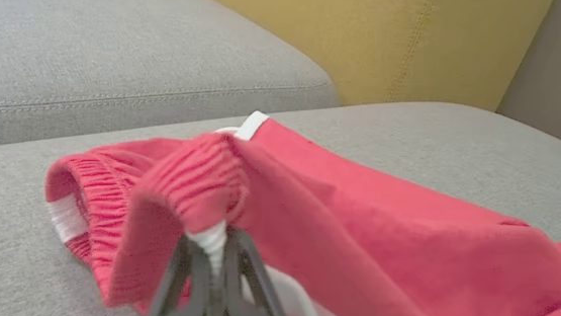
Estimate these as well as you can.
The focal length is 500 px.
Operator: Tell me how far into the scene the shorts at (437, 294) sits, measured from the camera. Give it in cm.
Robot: 21 cm.
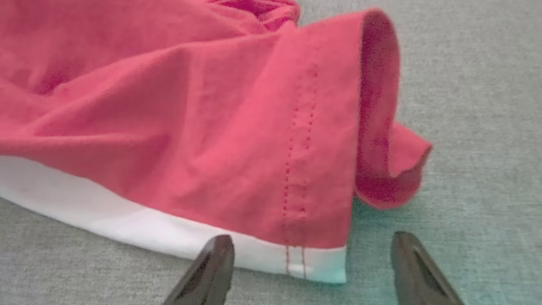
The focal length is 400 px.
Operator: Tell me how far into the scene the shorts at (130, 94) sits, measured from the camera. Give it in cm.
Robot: 14 cm.
